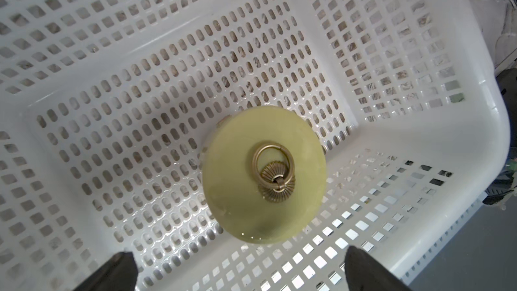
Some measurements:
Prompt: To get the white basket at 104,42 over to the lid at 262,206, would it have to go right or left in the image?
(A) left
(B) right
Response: (B) right

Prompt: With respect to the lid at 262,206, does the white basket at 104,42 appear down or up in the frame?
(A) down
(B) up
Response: (B) up

